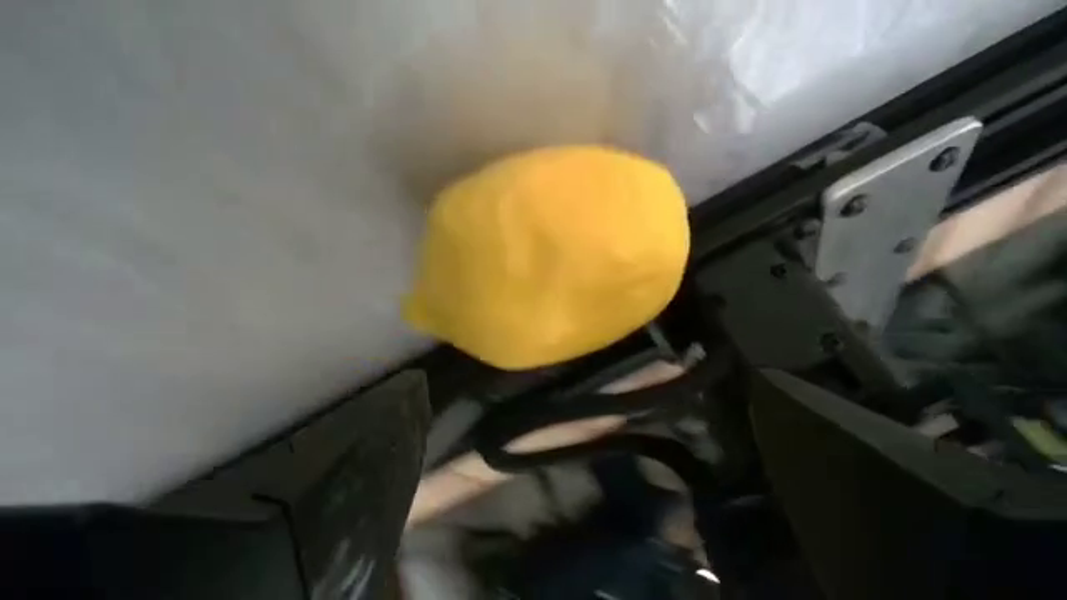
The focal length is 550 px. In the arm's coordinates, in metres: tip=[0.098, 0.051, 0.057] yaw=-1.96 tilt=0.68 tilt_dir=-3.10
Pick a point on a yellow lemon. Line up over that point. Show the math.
Yellow lemon: at (551, 250)
Spot straight below the gripper: (550, 302)
Error right in the image: about 0.003 m
Error up in the image: about 0.010 m
Image right, in the arm's axes = (cos(yaw), sin(yaw)) = (cos(-1.96), sin(-1.96)) = (-0.379, -0.925)
Image up, in the arm's axes = (-sin(yaw), cos(yaw)) = (0.925, -0.379)
Move = error right * image right + error up * image up = 0.003 * (-0.379, -0.925) + 0.010 * (0.925, -0.379) = (0.008, -0.007) m
Goal = tip + move = (0.098, 0.051) + (0.008, -0.007) = (0.106, 0.044) m
Distance to move = sqrt(0.008^2 + (-0.007)^2) = 0.011 m
Already lined up (within 0.02 m)? 0.011 < 0.02, so yes
